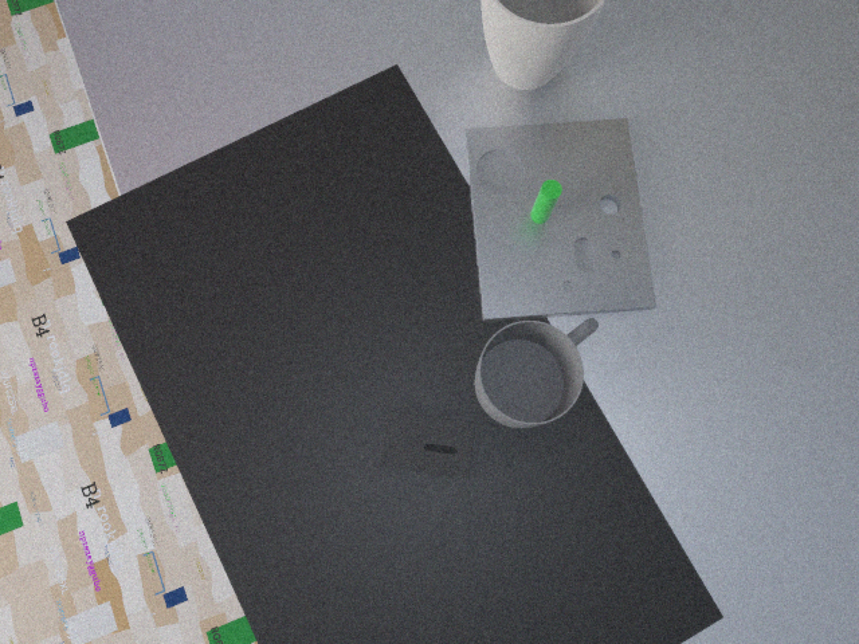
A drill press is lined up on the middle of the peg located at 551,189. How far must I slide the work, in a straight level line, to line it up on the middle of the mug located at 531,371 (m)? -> 0.131 m.
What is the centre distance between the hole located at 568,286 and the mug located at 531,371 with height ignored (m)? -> 0.082 m.
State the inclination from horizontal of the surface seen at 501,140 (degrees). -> 0 degrees.
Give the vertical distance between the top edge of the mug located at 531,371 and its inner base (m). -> 0.055 m.
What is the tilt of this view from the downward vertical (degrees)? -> 13 degrees.
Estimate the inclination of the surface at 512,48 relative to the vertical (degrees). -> 7 degrees.
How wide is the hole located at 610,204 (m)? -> 0.017 m.
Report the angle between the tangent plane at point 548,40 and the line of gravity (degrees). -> 3 degrees.
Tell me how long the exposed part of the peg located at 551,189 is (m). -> 0.050 m.
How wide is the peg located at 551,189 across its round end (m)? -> 0.015 m.
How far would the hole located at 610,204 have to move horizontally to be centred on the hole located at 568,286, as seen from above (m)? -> 0.076 m.
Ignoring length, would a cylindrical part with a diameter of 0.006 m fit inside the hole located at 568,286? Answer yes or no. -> Yes.
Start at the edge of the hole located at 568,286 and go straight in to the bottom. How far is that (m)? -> 0.003 m.
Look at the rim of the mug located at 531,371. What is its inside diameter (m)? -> 0.068 m.
